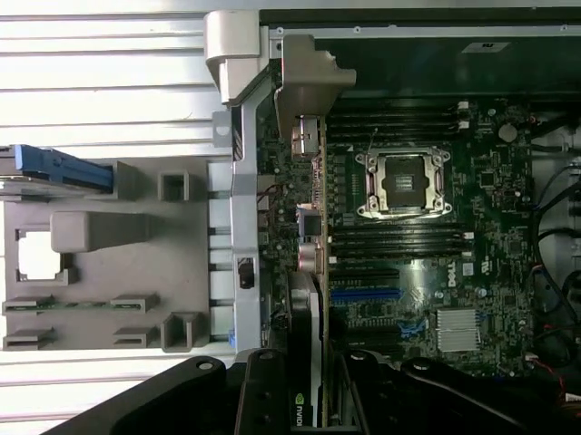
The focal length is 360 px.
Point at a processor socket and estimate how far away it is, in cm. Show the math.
Pixel: (404, 177)
Edge pixels: (366, 184), (443, 181)
Size in pixels = sqrt((443 - 366)^2 + (184 - 181)^2) = 77 px
Real size ≈ 8.2 cm
Depth = focal length * real size / size in pixels = 360 * 8.2 / 77 = 38.3 cm
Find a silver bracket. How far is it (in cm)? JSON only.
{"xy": [313, 81], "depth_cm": 12.2}
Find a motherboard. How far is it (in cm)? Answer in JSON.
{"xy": [418, 219], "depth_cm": 38.0}
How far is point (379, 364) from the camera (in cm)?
10.5
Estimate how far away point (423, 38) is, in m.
0.234
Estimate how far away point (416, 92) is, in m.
0.370
